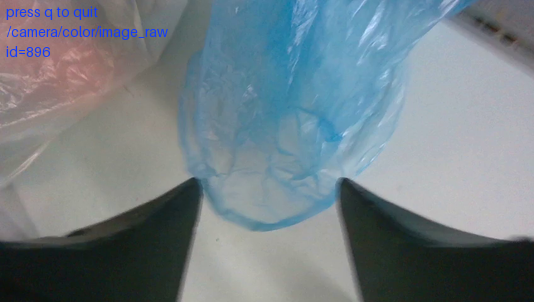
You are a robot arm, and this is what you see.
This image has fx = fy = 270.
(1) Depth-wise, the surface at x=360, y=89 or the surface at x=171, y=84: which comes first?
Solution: the surface at x=360, y=89
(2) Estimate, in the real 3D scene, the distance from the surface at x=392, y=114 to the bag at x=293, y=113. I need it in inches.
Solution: 3.2 inches
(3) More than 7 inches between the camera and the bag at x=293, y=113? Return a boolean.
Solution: true
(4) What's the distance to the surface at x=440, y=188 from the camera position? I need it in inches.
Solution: 8.4 inches
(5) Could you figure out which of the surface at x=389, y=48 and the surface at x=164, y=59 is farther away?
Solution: the surface at x=164, y=59
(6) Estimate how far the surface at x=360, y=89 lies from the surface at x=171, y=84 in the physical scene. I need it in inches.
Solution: 7.8 inches
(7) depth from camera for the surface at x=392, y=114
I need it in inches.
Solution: 8.9 inches
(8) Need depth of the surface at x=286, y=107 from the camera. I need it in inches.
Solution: 9.6 inches
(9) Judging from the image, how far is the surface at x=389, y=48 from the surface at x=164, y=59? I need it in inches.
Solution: 9.0 inches
